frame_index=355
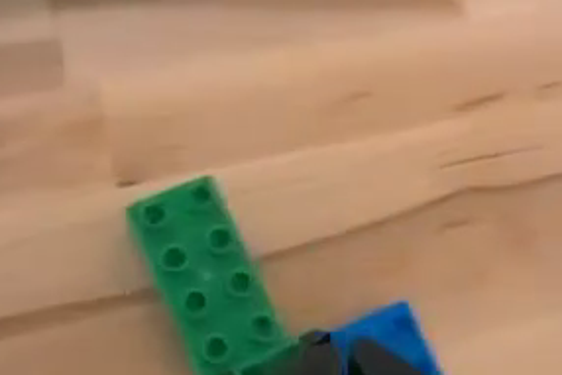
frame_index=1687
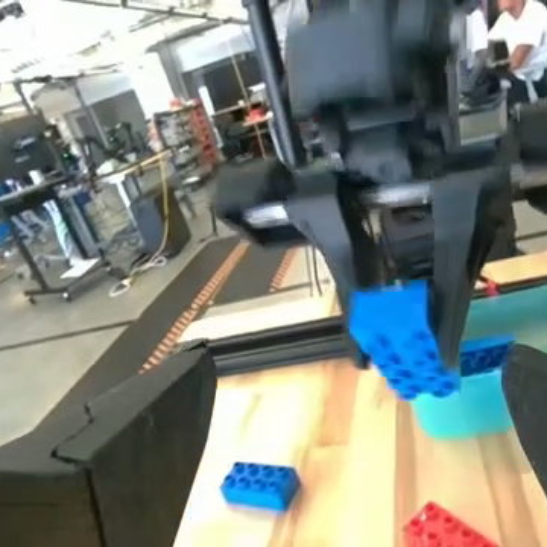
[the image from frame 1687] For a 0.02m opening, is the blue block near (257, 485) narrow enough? no
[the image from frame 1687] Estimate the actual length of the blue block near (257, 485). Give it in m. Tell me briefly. About 0.067m.
